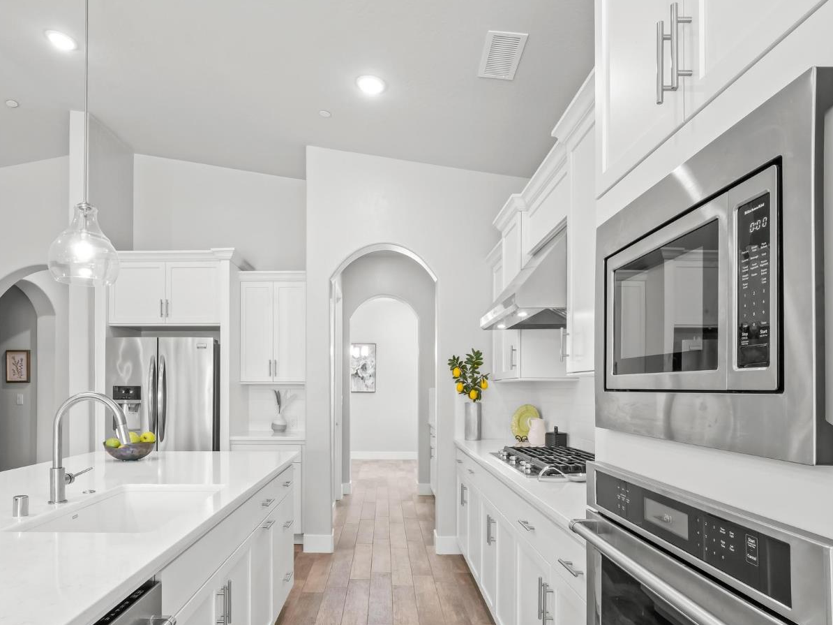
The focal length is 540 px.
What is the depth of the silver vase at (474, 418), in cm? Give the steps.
Opposite edges: (473, 401), (473, 440)
Real span ≈ 30.4 cm
Apparent span = 440 − 401 = 39 px
Depth = focal length × real span ÷ apparent span = 540 × 30.4 ÷ 39 = 420.9 cm
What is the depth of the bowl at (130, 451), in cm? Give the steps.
Opposite edges: (105, 450), (154, 447)
Real span ≈ 28.4 cm
Apparent span = √((154 − 105)² + (450 − 447)²) = 49 px
Depth = focal length × real span ÷ apparent span = 540 × 28.4 ÷ 49 = 313.0 cm
